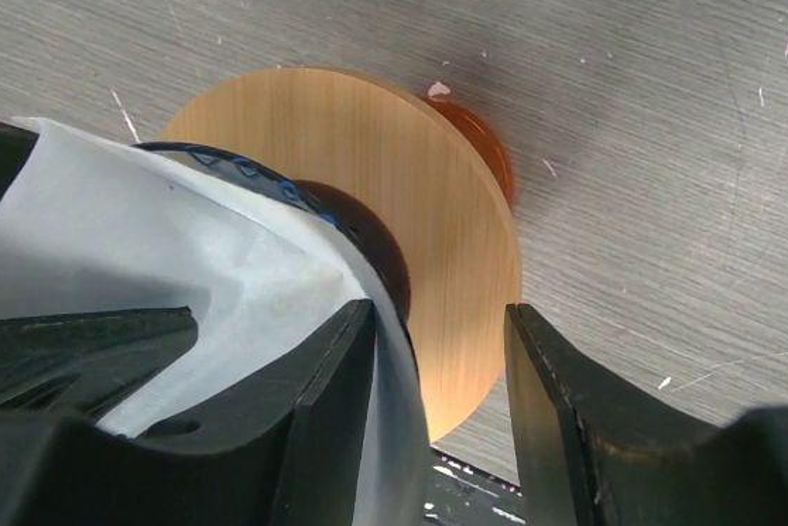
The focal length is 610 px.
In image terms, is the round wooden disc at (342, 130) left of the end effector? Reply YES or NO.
YES
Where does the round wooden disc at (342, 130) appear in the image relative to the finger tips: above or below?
above
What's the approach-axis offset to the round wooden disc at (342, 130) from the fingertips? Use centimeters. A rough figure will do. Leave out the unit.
4
